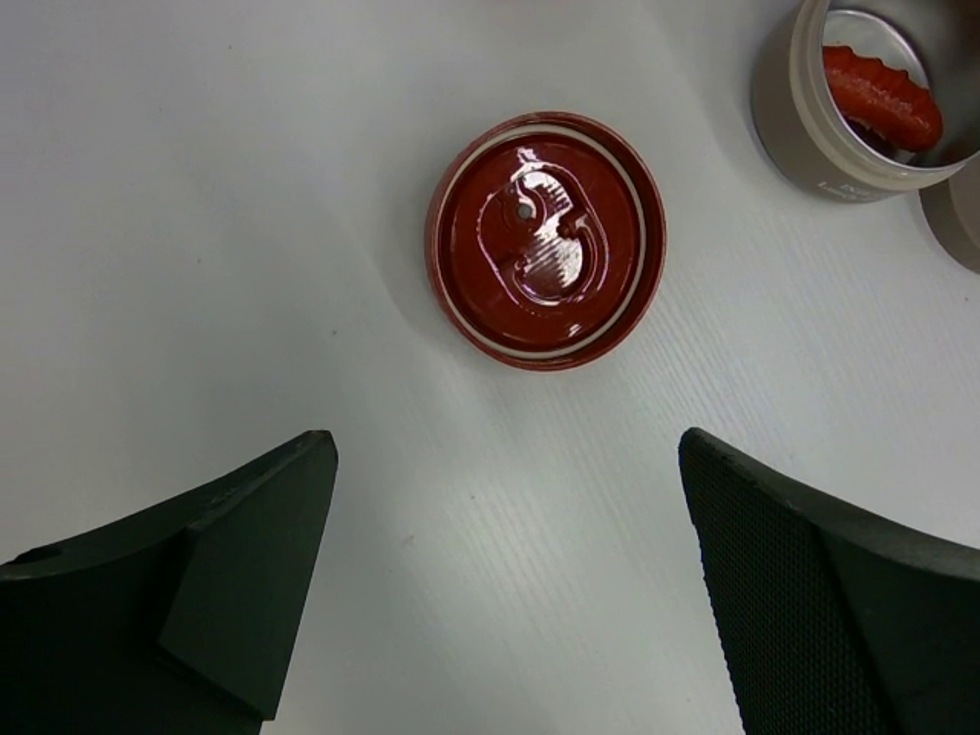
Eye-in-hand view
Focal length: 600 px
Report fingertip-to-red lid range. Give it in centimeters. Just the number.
15.7

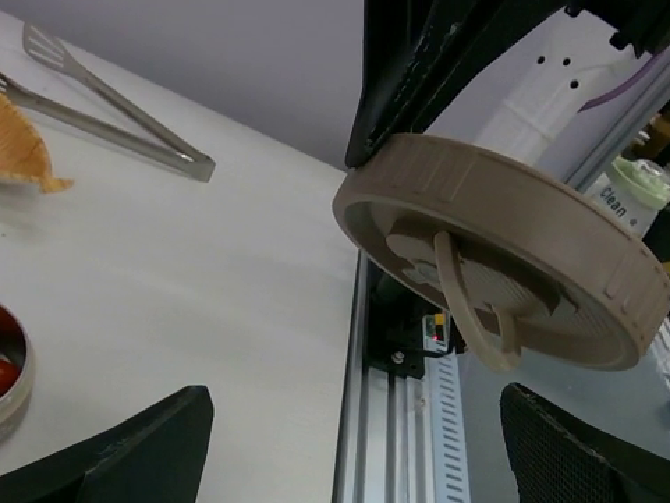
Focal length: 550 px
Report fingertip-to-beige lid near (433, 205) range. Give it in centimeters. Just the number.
5.6

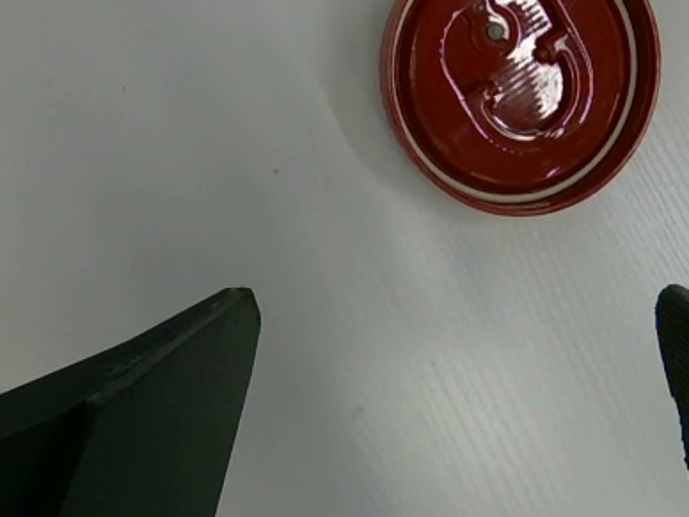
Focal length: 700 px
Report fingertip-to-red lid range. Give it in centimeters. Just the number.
16.1

